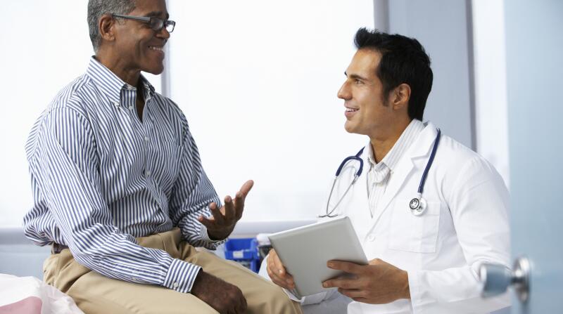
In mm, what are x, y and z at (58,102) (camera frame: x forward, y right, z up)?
(1839, -640, 158)

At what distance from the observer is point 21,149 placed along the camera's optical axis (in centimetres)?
415

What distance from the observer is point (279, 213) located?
4117mm

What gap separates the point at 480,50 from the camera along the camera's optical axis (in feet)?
12.6

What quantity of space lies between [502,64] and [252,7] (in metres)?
1.58

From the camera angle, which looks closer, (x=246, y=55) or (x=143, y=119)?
(x=143, y=119)

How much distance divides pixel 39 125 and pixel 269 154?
2341 mm

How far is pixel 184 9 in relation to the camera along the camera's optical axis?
13.5 ft

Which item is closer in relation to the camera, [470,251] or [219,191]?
[470,251]

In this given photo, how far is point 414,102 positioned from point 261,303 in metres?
0.82

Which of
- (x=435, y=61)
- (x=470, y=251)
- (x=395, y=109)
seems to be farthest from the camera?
(x=435, y=61)

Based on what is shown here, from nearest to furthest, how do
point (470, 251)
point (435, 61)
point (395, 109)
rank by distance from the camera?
point (470, 251) < point (395, 109) < point (435, 61)

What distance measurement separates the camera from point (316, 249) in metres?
1.63

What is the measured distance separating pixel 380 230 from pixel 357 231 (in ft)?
0.37

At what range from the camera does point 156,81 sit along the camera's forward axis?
162 inches

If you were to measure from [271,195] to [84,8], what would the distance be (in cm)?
171

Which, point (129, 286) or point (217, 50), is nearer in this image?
point (129, 286)

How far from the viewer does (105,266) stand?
5.66ft

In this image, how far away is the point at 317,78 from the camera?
4.09 m

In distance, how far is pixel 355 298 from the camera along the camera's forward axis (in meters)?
1.73

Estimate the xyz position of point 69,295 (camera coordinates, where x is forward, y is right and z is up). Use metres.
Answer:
(1.77, -0.59, -0.38)

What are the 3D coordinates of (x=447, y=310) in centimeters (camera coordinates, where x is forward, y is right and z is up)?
(176, 46, -42)

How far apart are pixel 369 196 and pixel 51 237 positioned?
0.98m
